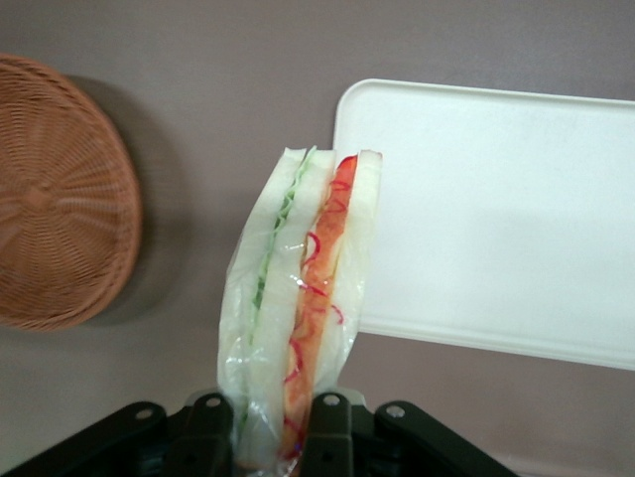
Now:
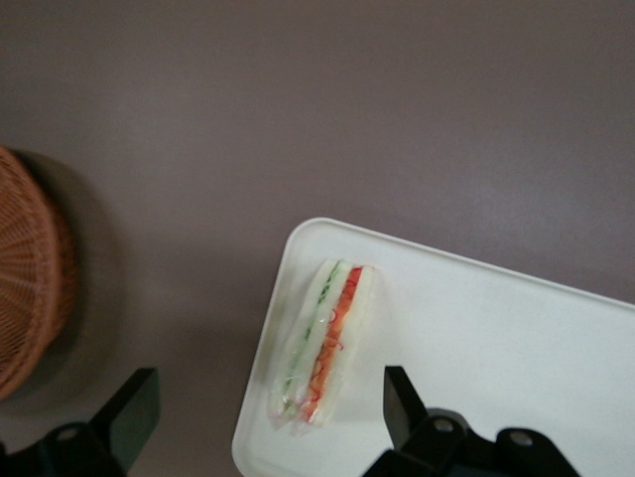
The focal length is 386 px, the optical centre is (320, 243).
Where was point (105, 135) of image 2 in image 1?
[135, 41]
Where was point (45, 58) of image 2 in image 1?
out of view
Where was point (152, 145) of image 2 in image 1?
[186, 42]
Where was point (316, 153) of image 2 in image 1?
[349, 19]
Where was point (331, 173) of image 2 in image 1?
[368, 36]
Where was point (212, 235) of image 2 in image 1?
[263, 119]
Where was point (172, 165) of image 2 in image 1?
[210, 58]
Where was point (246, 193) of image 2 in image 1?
[288, 72]
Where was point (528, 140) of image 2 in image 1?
out of view
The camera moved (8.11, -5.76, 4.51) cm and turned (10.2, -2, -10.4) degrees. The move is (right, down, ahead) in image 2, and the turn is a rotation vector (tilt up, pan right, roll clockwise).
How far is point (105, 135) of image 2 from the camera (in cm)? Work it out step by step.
In image 1: (135, 41)
Lens distortion: small
Corrected for the turn = (135, 41) rotated by (-10.2, 2, 10.4) degrees = (195, 98)
Shift in x = 195 − 105 = 90 px
Pixels from centre = 195 − 320 = -125 px
Depth = (focal length × move right − pixels from centre × move ahead) ÷ shift = (386 × 8.11 − (-125) × 4.51) ÷ 90 = (3130.46 − (-563.75)) ÷ 90 = 3694.21 ÷ 90 = 41.0 cm
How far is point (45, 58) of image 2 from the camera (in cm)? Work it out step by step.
In image 1: out of view, so can't triangulate
Depth by eye ≈ 42.0 cm
